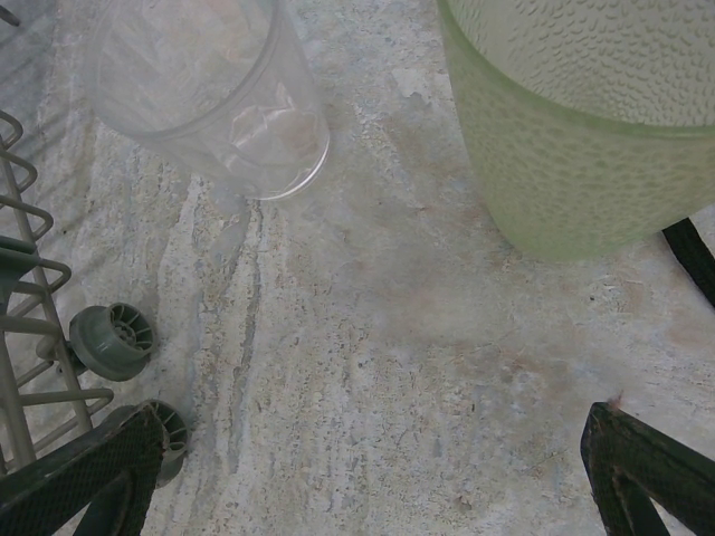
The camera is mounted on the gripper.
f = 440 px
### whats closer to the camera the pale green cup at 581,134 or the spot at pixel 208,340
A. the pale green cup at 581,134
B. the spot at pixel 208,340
A

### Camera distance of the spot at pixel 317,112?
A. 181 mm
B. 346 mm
A

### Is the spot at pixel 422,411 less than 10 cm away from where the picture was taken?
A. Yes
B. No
B

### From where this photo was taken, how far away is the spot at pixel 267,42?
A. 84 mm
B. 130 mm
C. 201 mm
B

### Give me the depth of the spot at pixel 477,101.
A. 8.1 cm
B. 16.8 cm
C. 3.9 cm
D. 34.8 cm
A

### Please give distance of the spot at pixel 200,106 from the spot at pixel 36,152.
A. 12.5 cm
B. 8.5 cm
A

